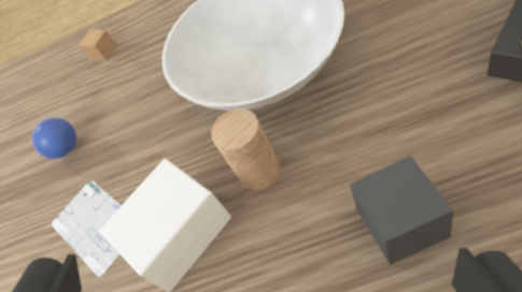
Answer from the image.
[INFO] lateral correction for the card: Left
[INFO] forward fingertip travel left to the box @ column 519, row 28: 22.1 cm
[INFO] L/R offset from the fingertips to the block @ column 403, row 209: 9.5 cm to the right
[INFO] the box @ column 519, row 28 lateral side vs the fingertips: Right
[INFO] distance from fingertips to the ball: 34.7 cm
